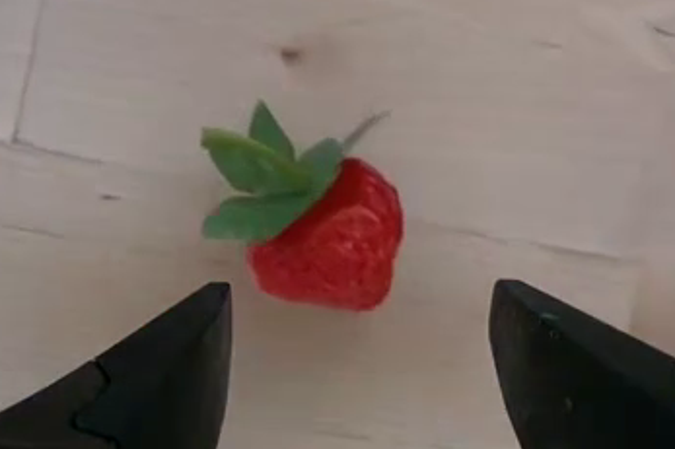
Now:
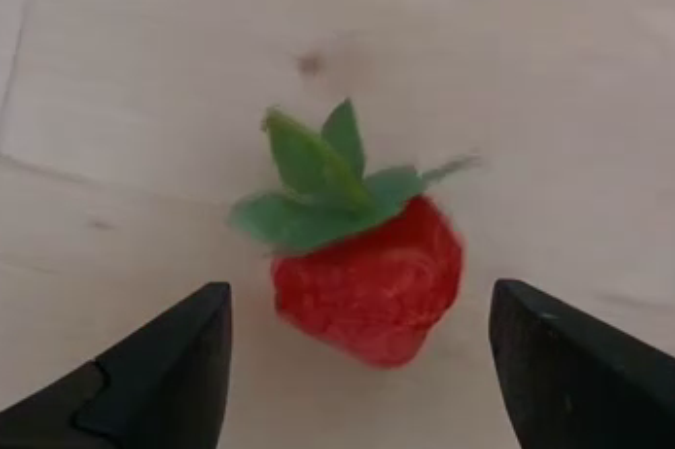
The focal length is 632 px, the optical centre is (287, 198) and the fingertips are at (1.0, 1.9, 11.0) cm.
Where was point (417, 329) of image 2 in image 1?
[378, 269]
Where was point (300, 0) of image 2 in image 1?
[281, 0]
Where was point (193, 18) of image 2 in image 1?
[188, 17]
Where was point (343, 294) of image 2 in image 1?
[309, 258]
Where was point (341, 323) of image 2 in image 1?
[312, 283]
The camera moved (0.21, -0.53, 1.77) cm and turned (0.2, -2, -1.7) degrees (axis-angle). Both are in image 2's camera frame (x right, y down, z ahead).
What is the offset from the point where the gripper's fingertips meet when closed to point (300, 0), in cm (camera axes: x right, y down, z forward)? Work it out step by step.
In image 1: (281, 0)
Lens distortion: small
Corrected for the turn = (281, 0) rotated by (-0.2, 2, 1.7) degrees = (309, 3)
Shift in x = 309 − 300 = 9 px, too small to triangulate
Depth by eye ≈ 12.1 cm
Right of the camera = (x − centre x) × depth / focal length = (300 − 287) × 12.1 / 632 = 0.2 cm
Down from the camera = (y − centre y) × depth / focal length = (0 − 198) × 12.1 / 632 = -3.8 cm
Offset = (right, down, depth) − fingertips = (0.2, -3.8, 12.1) − (1.0, 1.9, 11.0) = (-0.8, -5.7, 1.1) cm
Between the fingers? no
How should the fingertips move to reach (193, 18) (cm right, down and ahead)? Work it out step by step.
In image 1: (188, 17)
Lens distortion: small
Corrected for the turn = (188, 17) rotated by (-0.2, 2, 1.7) degrees = (216, 18)
Shift in x = 216 − 193 = 23 px
Pixels from centre = 216 − 287 = -71 px
Depth = (focal length × move right − pixels from centre × move ahead) / shift = (632 × 0.21 − (-71) × 1.77) / 23 = (132.72 − (-125.67)) / 23 = 258.39 / 23 = 11.2 cm
Right of the camera = (x − centre x) × depth / focal length = (193 − 287) × 11.2 / 632 = -1.7 cm
Down from the camera = (y − centre y) × depth / focal length = (18 − 198) × 11.2 / 632 = -3.2 cm
Offset = (right, down, depth) − fingertips = (-1.7, -3.2, 11.2) − (1.0, 1.9, 11.0) = (-2.7, -5.1, 0.2) cm
Between the fingers? no
